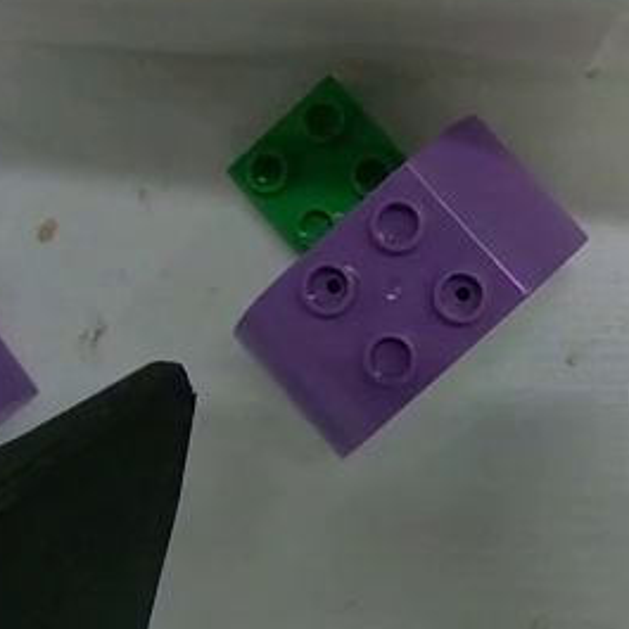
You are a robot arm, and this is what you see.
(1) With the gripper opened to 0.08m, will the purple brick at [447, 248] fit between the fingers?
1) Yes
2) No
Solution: 1
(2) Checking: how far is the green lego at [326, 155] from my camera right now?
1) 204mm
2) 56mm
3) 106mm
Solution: 1
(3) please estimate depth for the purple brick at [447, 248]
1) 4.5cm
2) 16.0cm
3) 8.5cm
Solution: 2
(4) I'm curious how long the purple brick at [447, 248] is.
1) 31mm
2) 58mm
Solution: 2
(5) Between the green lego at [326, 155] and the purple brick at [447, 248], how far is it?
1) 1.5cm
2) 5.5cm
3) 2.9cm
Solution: 2
